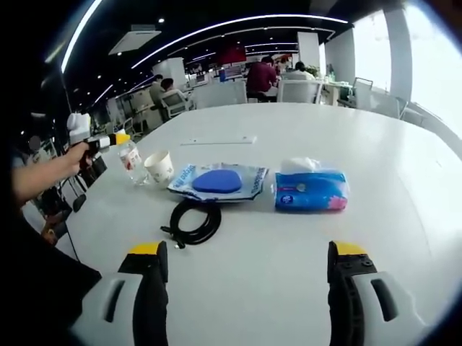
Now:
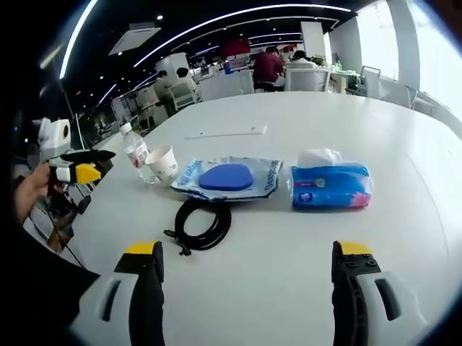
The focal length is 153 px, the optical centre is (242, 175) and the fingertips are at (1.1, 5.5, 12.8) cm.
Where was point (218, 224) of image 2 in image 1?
[210, 221]
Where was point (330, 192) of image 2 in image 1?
[309, 195]
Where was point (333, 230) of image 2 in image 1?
[313, 230]
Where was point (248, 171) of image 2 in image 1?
[237, 176]
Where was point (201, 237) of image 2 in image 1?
[194, 233]
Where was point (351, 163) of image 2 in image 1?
[329, 171]
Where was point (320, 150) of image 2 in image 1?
[302, 159]
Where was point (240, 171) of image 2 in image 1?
[230, 176]
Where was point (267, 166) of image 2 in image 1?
[254, 172]
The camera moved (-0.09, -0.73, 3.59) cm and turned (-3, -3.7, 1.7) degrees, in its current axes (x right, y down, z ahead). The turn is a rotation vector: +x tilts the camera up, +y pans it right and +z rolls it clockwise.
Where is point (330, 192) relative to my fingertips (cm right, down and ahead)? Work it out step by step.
In image 1: (309, 195)
Lens distortion: too large to triangulate
Estimated depth ≈ 21.2 cm
Right of the camera ≈ 13.9 cm
Down from the camera ≈ 2.6 cm
Offset = (right, down, depth) − fingertips = (13.9, 2.6, 21.2) − (1.1, 5.5, 12.8) = (12.8, -2.9, 8.4) cm
If I closed now, would that point be between the fingertips? no
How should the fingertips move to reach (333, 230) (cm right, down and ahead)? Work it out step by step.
In image 1: (313, 230)
Lens distortion: too large to triangulate
Estimated depth ≈ 19.9 cm
Right of the camera ≈ 14.3 cm
Down from the camera ≈ 8.6 cm
Offset = (right, down, depth) − fingertips = (14.3, 8.6, 19.9) − (1.1, 5.5, 12.8) = (13.2, 3.1, 7.1) cm
If I closed now, would that point be between the fingertips? no
